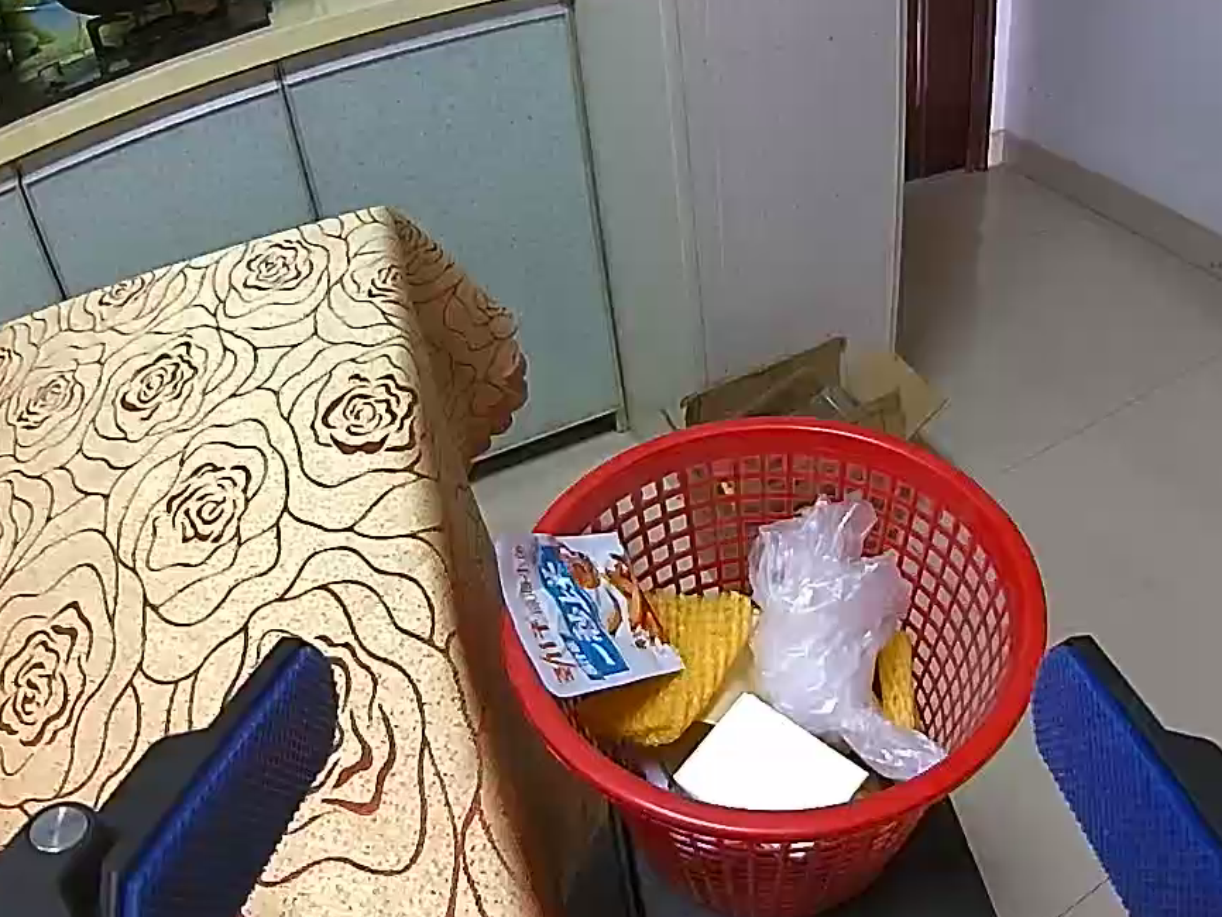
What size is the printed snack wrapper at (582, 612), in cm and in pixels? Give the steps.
Real size ≈ 6.7 cm
Opposite edges: (543, 536), (619, 684)
Apparent size = √((619 - 543)² + (684 - 536)²) = 166 px
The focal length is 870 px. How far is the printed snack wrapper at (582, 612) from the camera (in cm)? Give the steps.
Distance from the camera = focal length × real size / apparent size = 870 × 6.7 / 166 = 35.1 cm
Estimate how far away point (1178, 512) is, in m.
1.198
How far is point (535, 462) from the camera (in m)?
1.411
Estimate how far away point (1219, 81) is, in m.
1.546
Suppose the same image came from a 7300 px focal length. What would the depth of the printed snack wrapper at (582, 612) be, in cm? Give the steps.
Distance from the camera = focal length × real size / apparent size = 7300 × 6.7 / 166 = 294.6 cm
